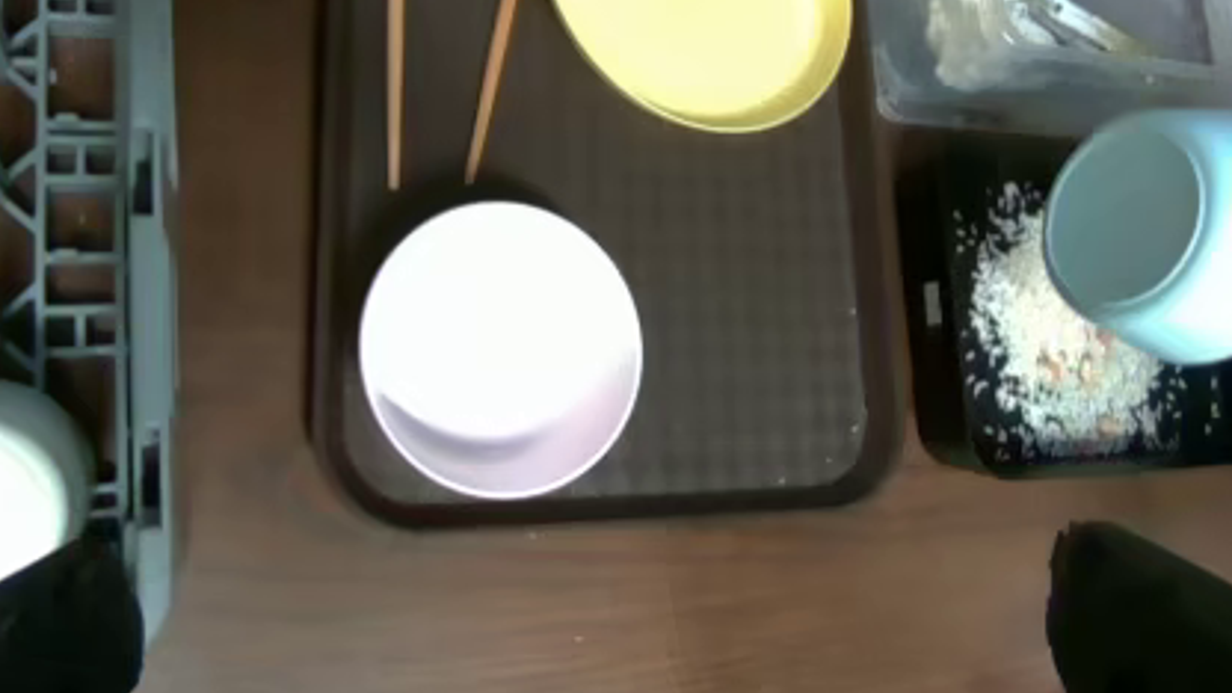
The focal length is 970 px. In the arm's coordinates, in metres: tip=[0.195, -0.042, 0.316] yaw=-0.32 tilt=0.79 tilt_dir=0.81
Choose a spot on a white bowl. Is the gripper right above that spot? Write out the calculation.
White bowl: at (501, 342)
Spot straight below the gripper: (251, 500)
Offset right in the picture ≈ 0.100 m
Offset up in the picture ≈ 0.069 m
Picture right, in the arm's axes = (cos(yaw), sin(yaw)) = (cos(-0.32), sin(-0.32)) = (0.949, -0.315)
Picture up, in the arm's axes = (-sin(yaw), cos(yaw)) = (0.315, 0.949)
Move = offset right × picture right + offset up × picture up = 0.100 × (0.949, -0.315) + 0.069 × (0.315, 0.949) = (0.117, 0.034) m
New position = tip + move = (0.195, -0.042) + (0.117, 0.034) = (0.312, -0.008) m
Length of the move = √(0.117² + 0.034²) = 0.122 m
Lined up (within 0.02 m)? 0.122 ≥ 0.02, so no
